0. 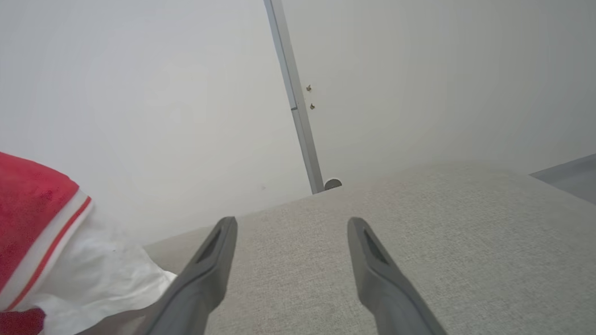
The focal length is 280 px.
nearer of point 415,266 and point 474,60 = point 415,266
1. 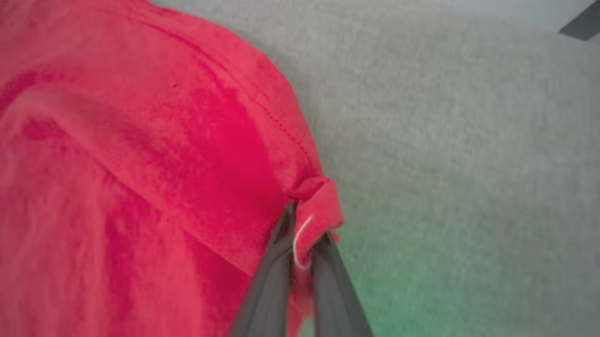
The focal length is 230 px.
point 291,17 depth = 6 inches
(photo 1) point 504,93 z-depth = 5 inches
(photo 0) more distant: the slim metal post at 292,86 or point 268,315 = the slim metal post at 292,86
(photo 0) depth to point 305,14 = 21 inches
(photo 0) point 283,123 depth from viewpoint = 22 inches
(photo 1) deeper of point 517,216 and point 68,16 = point 68,16
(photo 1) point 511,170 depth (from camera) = 4 inches
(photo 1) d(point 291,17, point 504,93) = 5 inches
